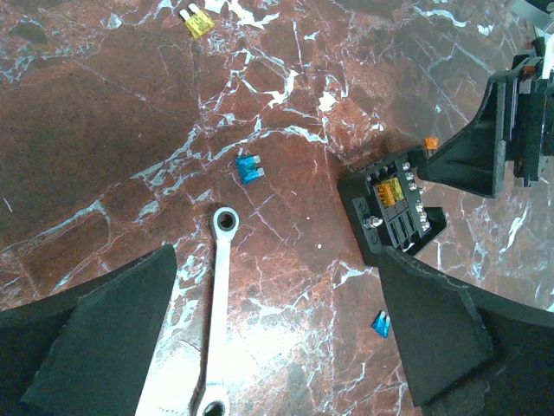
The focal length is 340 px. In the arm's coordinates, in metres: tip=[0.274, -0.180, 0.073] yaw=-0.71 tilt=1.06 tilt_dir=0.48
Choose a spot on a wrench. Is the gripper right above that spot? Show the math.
Wrench: pixel (212, 402)
Where the gripper would land: (197, 244)
Gap right in the image ~ 0.008 m
Gap up in the image ~ -0.096 m
Image right, in the arm's axes = (cos(yaw), sin(yaw)) = (cos(-0.71), sin(-0.71)) = (0.758, -0.652)
Image up, in the arm's axes = (-sin(yaw), cos(yaw)) = (0.652, 0.758)
Move = gap right * image right + gap up * image up = 0.008 * (0.758, -0.652) + (-0.096) * (0.652, 0.758) = (-0.057, -0.078) m
New position = tip + move = (0.274, -0.180) + (-0.057, -0.078) = (0.217, -0.258) m
Distance to move = sqrt((-0.057)**2 + (-0.078)**2) = 0.097 m
Lined up (within 0.02 m)? 0.097 >= 0.02, so no
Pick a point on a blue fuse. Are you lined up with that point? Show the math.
Blue fuse: pixel (248, 172)
Where the gripper would land: (197, 244)
Gap right in the image ~ 0.036 m
Gap up in the image ~ 0.049 m
Image right, in the arm's axes = (cos(yaw), sin(yaw)) = (cos(-0.71), sin(-0.71)) = (0.758, -0.652)
Image up, in the arm's axes = (-sin(yaw), cos(yaw)) = (0.652, 0.758)
Move = gap right * image right + gap up * image up = 0.036 * (0.758, -0.652) + 0.049 * (0.652, 0.758) = (0.059, 0.014) m
New position = tip + move = (0.274, -0.180) + (0.059, 0.014) = (0.333, -0.166) m
Distance to move = sqrt(0.059**2 + 0.014**2) = 0.061 m
Lined up (within 0.02 m)? 0.061 >= 0.02, so no
